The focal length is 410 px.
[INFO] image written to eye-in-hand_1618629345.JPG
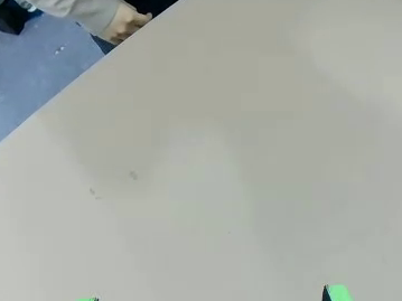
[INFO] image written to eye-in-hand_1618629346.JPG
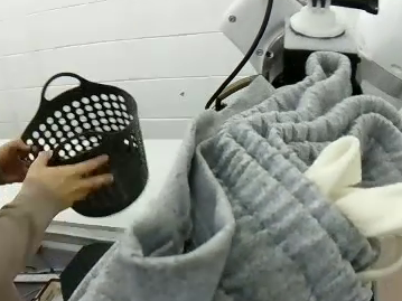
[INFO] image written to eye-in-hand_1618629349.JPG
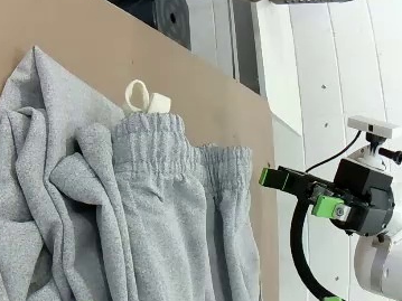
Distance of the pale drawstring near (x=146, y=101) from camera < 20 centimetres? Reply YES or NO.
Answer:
NO
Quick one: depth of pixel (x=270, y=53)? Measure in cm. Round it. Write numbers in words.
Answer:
one hundred centimetres
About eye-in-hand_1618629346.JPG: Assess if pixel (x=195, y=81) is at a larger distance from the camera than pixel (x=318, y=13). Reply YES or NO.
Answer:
YES
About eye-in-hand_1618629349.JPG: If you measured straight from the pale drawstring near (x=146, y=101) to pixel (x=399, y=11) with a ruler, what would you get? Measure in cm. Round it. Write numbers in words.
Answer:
one hundred sixty-nine centimetres
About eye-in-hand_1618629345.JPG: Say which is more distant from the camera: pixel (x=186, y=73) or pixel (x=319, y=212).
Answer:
pixel (x=186, y=73)
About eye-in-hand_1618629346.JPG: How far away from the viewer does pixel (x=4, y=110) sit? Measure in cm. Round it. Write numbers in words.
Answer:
one hundred ninety-seven centimetres
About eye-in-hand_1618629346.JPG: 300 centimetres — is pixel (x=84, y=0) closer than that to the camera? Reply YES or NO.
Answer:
YES
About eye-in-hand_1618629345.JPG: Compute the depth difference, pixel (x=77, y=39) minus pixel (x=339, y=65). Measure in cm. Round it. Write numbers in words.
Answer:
one hundred twenty-seven centimetres
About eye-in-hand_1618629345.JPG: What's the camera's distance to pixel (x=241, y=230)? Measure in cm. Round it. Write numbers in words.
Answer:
forty-five centimetres
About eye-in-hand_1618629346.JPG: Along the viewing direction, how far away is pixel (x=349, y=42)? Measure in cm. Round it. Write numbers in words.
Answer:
twenty-eight centimetres
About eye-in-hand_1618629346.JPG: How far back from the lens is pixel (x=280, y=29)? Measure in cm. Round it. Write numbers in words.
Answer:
thirty centimetres
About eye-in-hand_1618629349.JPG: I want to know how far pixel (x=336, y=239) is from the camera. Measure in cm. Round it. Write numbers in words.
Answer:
one hundred seventy-three centimetres
